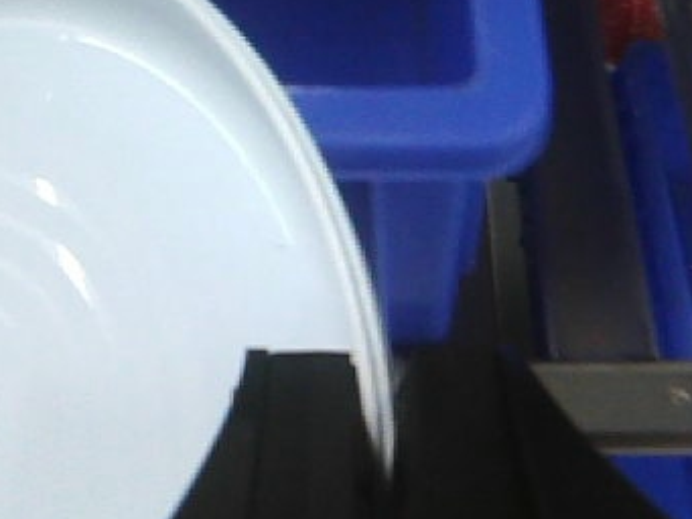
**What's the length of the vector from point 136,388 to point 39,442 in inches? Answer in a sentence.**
Point 39,442 lies at a distance from point 136,388 of about 0.7 inches.

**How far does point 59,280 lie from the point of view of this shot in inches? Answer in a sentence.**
The z-distance from the camera to point 59,280 is 6.0 inches.

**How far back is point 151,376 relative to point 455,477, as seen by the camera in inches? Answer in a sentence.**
How much farther point 151,376 is than point 455,477 from the camera: 2.2 inches.

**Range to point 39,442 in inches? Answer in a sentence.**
The scene depth at point 39,442 is 6.0 inches.

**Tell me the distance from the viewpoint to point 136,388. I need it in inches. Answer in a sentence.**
The distance between the lens and point 136,388 is 5.8 inches.

